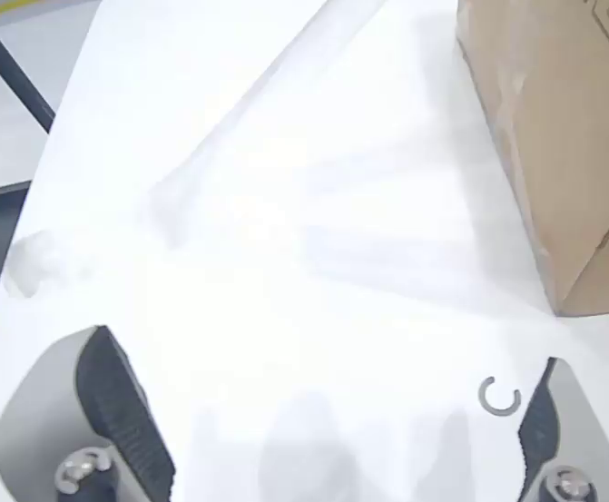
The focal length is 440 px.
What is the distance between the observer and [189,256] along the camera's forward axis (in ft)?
0.855

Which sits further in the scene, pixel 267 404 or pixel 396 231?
pixel 396 231

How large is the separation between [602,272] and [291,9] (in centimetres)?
33.4

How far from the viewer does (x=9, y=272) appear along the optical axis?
0.276 meters

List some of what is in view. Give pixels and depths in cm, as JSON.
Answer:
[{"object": "clip", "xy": [501, 396], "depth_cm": 17.9}]

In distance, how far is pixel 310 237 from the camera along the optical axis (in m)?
0.253

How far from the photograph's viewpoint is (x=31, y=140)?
157.7 cm

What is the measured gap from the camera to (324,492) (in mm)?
169

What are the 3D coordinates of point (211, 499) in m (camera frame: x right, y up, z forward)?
(-0.042, -0.109, 0.176)

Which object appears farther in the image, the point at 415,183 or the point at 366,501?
the point at 415,183

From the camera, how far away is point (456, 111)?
291mm

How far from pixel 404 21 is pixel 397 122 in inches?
4.42

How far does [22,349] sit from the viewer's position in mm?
240

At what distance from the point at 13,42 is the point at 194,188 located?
2206mm

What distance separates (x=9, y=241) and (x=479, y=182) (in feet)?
2.280

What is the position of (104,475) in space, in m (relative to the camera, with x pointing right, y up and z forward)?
(-0.036, -0.039, 0.072)

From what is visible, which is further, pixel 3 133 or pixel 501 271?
pixel 3 133

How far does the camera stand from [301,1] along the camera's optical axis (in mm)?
403
